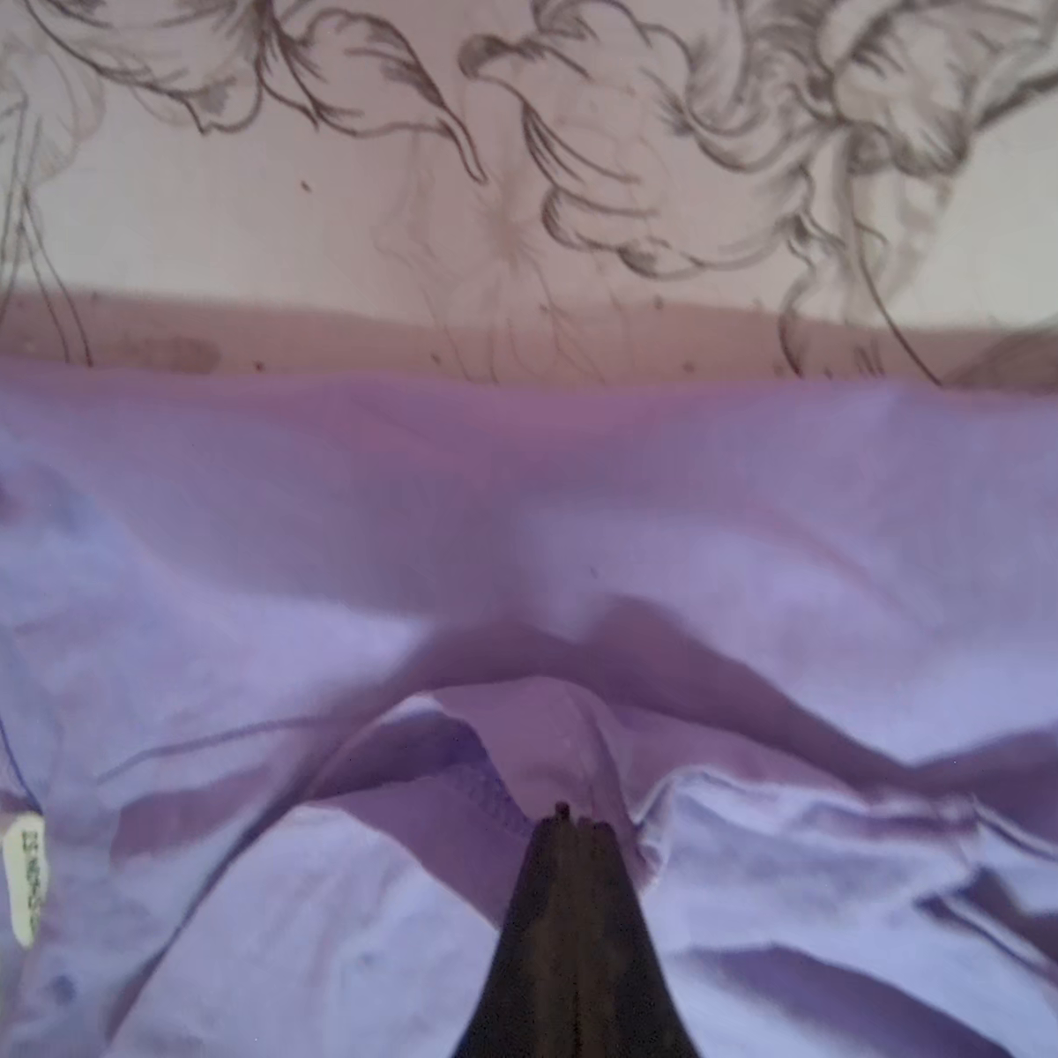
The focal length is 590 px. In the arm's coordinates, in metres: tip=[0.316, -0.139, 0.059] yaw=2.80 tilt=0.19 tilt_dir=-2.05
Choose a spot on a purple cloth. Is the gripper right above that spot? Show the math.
Purple cloth: pixel (984, 689)
Where the gripper would land: (573, 685)
Offset right in the image ~ 0.077 m
Offset up in the image ~ 0.014 m
Image right, in the arm's axes = (cos(yaw), sin(yaw)) = (cos(2.80), sin(2.80)) = (-0.942, 0.335)
Image up, in the arm's axes = (-sin(yaw), cos(yaw)) = (-0.335, -0.942)
Move = offset right * image right + offset up * image up = 0.077 * (-0.942, 0.335) + 0.014 * (-0.335, -0.942) = (-0.077, 0.013) m
Goal = tip + move = (0.316, -0.139) + (-0.077, 0.013) = (0.239, -0.126) m
Length of the move = sqrt((-0.077)**2 + 0.013**2) = 0.078 m
Lined up (within 0.02 m)? 0.078 >= 0.02, so no
